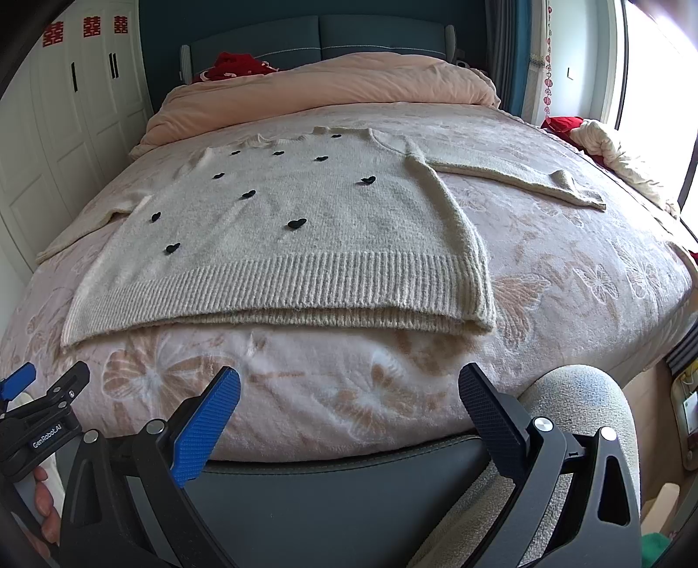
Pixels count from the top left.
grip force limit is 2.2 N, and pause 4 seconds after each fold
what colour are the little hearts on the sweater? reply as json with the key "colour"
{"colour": "black"}
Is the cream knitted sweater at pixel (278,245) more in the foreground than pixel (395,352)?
Nope
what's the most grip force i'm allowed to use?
2.2 N
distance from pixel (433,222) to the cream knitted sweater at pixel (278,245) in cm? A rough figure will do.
15
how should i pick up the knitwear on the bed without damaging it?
grip gently, don't stretch the knit
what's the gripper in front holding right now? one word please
nothing
